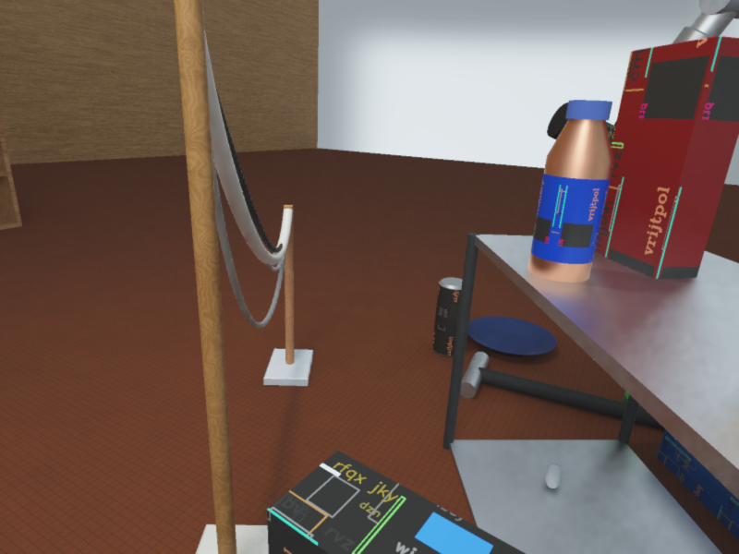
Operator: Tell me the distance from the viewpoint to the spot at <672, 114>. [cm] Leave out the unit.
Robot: 36.0
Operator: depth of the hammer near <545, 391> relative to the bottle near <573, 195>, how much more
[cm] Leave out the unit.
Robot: 35.2
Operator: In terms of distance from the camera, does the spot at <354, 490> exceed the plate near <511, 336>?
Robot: no
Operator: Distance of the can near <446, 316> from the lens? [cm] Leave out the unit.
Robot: 79.5
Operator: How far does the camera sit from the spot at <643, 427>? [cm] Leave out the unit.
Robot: 65.2
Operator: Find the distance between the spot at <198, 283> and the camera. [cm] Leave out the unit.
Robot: 30.0
